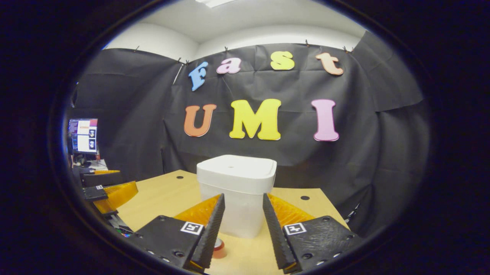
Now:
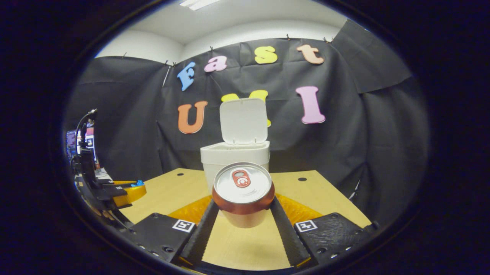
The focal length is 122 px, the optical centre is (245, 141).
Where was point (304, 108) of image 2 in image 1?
[318, 123]
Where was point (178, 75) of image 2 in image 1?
[190, 74]
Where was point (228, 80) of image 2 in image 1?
[240, 84]
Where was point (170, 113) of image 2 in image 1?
[178, 113]
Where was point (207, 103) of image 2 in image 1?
[216, 107]
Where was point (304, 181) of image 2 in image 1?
[306, 200]
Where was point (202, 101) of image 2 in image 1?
[211, 104]
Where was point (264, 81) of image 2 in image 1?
[278, 89]
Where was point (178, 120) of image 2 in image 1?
[185, 121]
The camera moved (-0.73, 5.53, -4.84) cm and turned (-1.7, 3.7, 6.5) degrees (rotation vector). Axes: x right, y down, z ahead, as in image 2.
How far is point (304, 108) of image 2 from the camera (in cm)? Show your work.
Same point in image 1: (318, 123)
Lens distortion: too large to triangulate
Depth ≈ 71.2 cm
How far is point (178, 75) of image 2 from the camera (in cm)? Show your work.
Same point in image 1: (190, 74)
Lens distortion: too large to triangulate
Depth ≈ 96.8 cm
